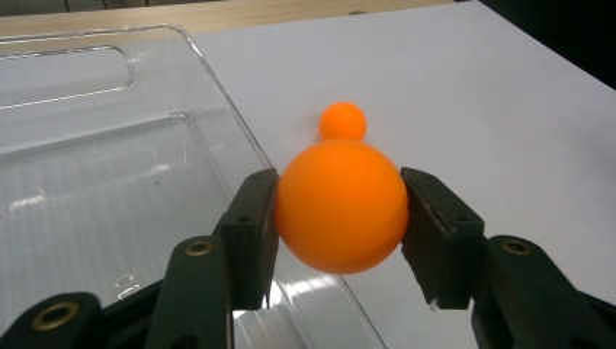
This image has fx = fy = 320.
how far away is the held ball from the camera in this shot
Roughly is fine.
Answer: Approx. 3 inches
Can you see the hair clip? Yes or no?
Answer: No
